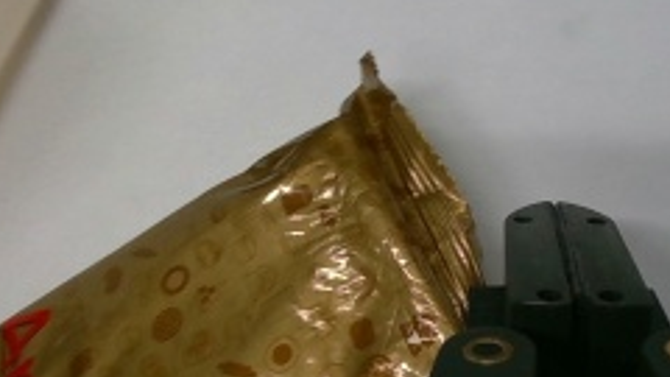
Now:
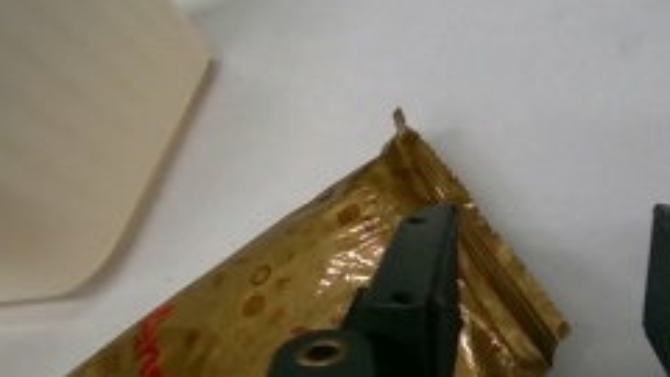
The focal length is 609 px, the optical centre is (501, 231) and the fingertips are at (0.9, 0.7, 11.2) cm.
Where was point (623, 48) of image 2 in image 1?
[563, 28]
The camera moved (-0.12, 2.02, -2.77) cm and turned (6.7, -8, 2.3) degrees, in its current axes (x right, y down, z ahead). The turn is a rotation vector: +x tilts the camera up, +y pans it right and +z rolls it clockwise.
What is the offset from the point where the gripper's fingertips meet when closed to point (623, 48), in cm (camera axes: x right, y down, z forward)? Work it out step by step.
In image 1: (563, 28)
Lens distortion: small
Corrected for the turn = (563, 28) rotated by (-6.7, 8, -2.3) degrees = (641, 97)
Parallax in y = 97 - 48 = 49 px
Pixels from centre = 97 - 231 = -134 px
Depth = (focal length × move down - pixels from centre × move ahead) / parallax = (609 × 2.02 - (-134) × (-2.77)) / 49 = (1230.18 - 371.18) / 49 = 859 / 49 = 17.5 cm
Right of the camera = (x - centre x) × depth / focal length = (623 - 501) × 17.5 / 609 = 3.5 cm
Down from the camera = (y - centre y) × depth / focal length = (48 - 231) × 17.5 / 609 = -5.3 cm
From the fingertips = (right, down, depth) - fingertips = (3.5, -5.3, 17.5) - (0.9, 0.7, 11.2) = (2.6, -6.0, 6.3) cm
Would the fingertips close on that exact spot? no
